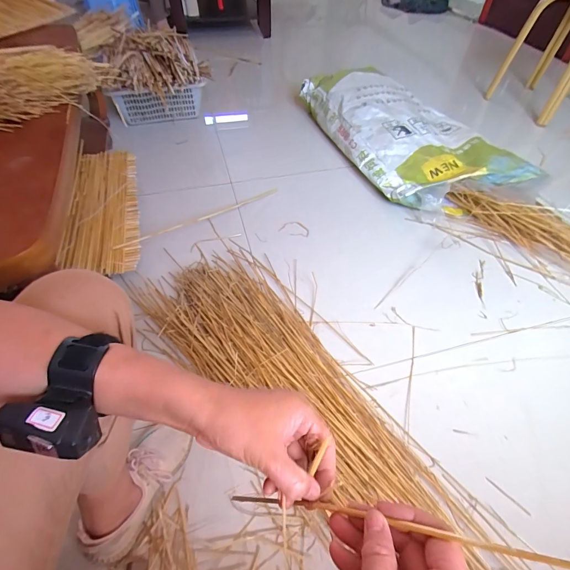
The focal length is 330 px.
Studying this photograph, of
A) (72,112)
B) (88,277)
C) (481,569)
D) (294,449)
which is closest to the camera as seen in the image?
(294,449)

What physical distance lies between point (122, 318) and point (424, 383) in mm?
646

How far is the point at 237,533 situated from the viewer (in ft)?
1.853

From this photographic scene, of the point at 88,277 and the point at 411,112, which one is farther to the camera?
the point at 411,112

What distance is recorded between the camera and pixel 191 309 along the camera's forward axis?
0.784 m

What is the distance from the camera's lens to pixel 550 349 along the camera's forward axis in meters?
0.809

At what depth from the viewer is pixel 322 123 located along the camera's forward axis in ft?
4.619

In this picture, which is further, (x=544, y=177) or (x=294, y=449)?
(x=544, y=177)

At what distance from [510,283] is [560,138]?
3.839ft

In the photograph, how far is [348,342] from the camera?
2.610 ft

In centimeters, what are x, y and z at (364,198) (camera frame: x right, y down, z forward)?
(27.3, -29.7, 112.4)

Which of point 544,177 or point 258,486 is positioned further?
point 544,177

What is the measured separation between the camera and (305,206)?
3.606 ft

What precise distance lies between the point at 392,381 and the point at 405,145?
2.832 ft

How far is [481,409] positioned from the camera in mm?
709

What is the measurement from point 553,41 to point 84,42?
220.4 cm

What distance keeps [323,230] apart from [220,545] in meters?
0.827

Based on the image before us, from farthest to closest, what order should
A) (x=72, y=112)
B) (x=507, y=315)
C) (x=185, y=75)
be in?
(x=185, y=75) > (x=507, y=315) > (x=72, y=112)

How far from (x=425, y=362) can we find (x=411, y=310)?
0.145 meters

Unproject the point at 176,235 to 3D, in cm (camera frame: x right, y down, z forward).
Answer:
(-33.4, -15.2, 101.4)

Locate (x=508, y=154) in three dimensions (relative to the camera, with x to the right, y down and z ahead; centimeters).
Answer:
(75.3, -43.7, 110.6)

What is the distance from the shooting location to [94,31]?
4.848 feet

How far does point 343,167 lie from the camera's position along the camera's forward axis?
4.101ft
